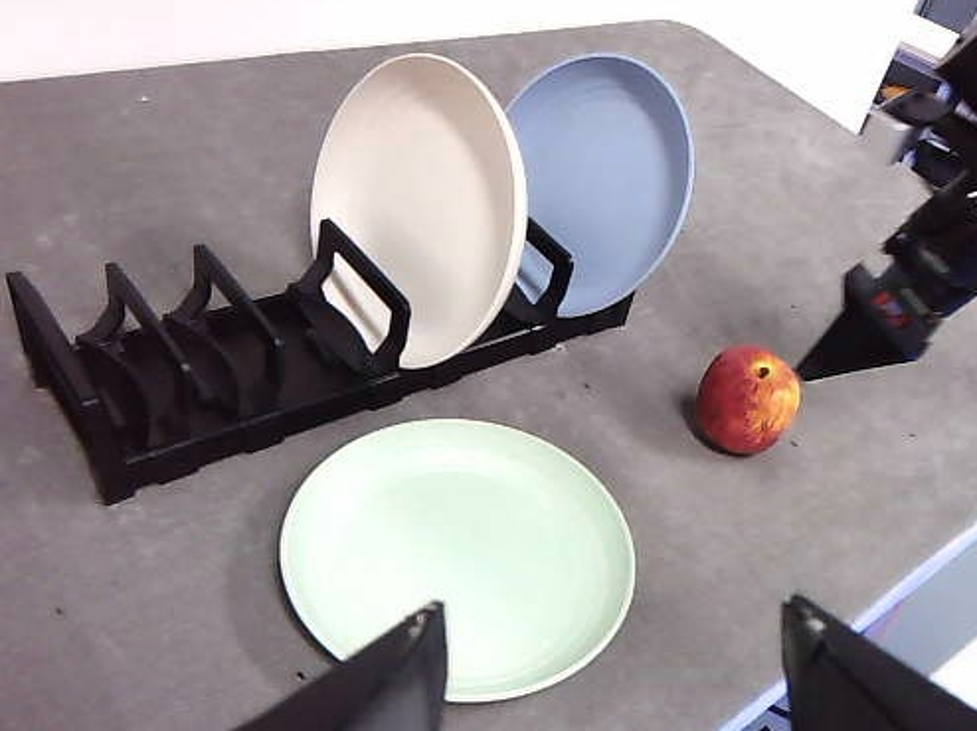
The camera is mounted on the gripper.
Can you tell me the distance from the gripper's fingers to the plate seen at x=471, y=516, in centimetres? Round it. Leave out the unit.
43
